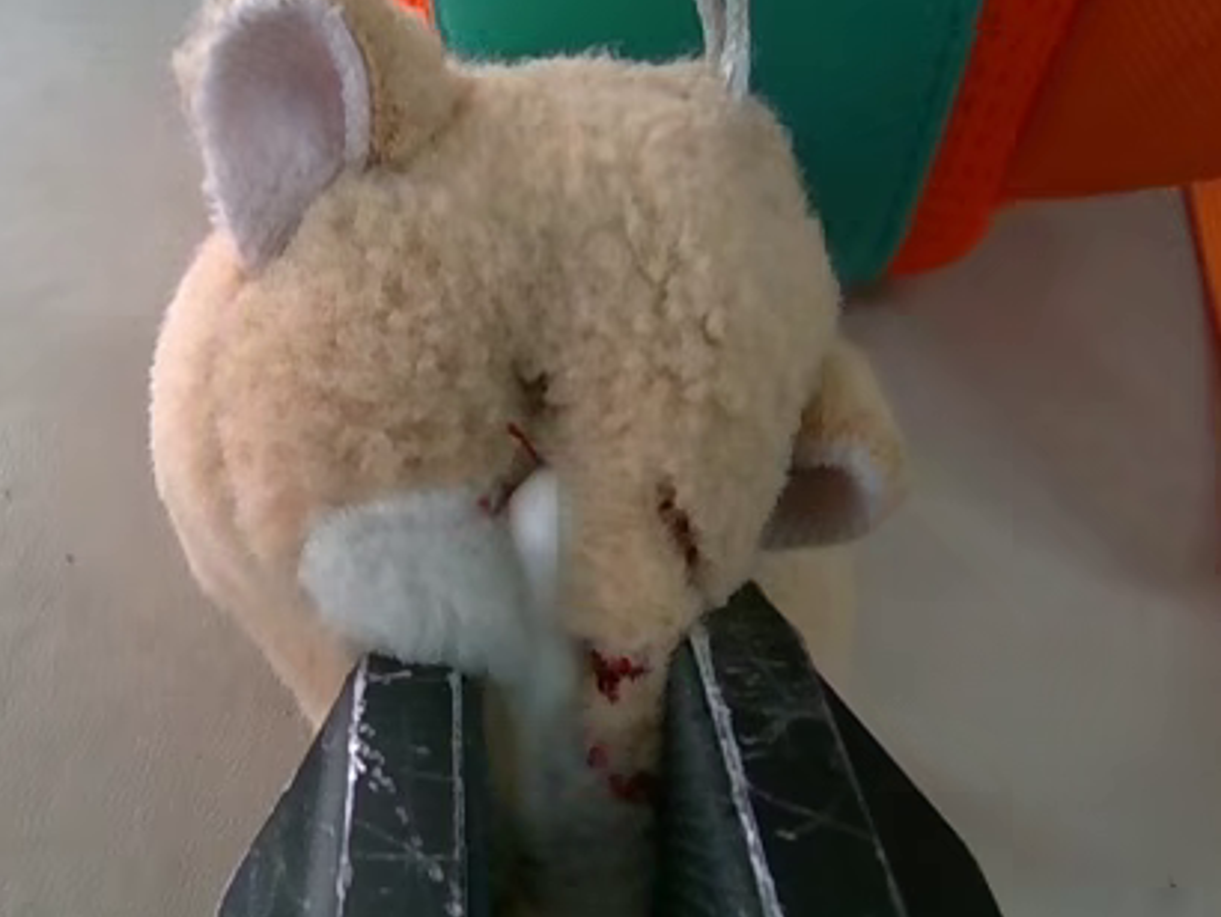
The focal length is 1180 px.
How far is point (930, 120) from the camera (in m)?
0.119
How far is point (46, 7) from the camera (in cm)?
16.6
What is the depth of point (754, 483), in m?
0.076
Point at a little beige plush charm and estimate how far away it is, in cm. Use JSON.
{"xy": [516, 409], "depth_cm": 7.5}
